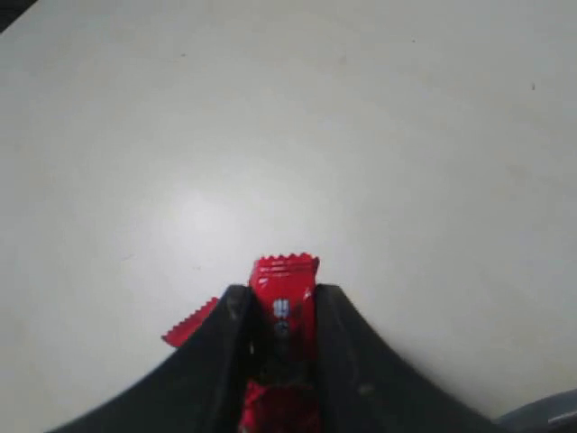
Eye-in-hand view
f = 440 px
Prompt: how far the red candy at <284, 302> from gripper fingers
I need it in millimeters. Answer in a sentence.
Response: The distance separating the red candy at <284, 302> from the fingertips is 14 millimeters.

